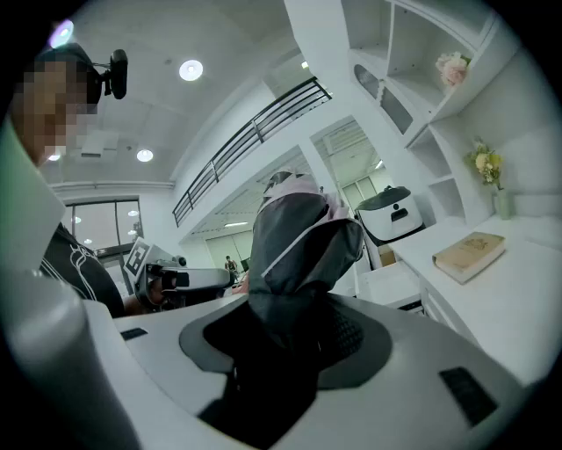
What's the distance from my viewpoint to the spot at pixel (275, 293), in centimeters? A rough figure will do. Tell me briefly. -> From the viewpoint of this photo, the spot at pixel (275, 293) is 8 cm away.
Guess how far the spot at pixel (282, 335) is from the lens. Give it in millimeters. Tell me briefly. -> Along the camera's viewing axis, the spot at pixel (282, 335) is 75 mm out.
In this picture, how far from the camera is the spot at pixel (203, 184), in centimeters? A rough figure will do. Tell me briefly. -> The estimated depth of the spot at pixel (203, 184) from the camera is 349 cm.
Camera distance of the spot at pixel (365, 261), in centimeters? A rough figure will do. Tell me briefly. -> The camera sees the spot at pixel (365, 261) at a depth of 119 cm.
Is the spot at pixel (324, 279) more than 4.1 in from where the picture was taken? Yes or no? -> No.
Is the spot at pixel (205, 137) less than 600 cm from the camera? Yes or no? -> Yes.
